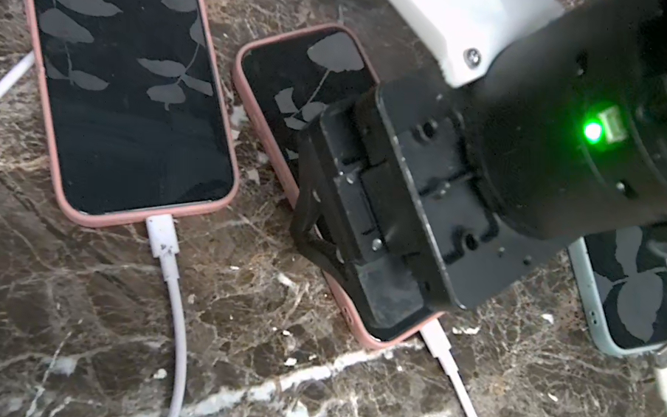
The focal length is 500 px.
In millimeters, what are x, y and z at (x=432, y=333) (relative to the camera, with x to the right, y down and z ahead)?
(46, 56, 235)

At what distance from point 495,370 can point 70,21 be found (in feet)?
0.816

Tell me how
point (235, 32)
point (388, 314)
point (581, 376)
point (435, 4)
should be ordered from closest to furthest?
point (435, 4)
point (388, 314)
point (235, 32)
point (581, 376)

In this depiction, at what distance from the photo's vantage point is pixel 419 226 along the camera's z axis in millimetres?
151

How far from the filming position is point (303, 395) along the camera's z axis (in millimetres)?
206

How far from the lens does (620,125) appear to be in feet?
0.385

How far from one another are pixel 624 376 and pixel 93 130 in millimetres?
306

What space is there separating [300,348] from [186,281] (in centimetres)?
5.6

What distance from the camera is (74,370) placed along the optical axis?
17.2cm

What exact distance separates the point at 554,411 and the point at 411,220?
0.567 feet

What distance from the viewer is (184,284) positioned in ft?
0.657

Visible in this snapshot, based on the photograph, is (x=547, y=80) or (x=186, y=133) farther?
(x=186, y=133)

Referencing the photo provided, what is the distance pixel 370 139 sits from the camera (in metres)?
0.156

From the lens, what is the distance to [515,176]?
0.146 meters

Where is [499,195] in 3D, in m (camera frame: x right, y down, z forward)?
(0.049, -0.003, 0.153)

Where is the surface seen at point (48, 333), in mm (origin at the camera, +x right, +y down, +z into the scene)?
(-105, 43, 172)

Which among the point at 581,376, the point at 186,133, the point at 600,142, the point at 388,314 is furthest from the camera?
the point at 581,376

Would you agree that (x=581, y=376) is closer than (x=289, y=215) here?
No

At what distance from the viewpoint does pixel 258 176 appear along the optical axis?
23.2cm

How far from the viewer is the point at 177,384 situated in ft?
0.593

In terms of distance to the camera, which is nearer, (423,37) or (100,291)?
(423,37)

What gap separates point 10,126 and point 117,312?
0.267 ft

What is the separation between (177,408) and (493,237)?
126mm
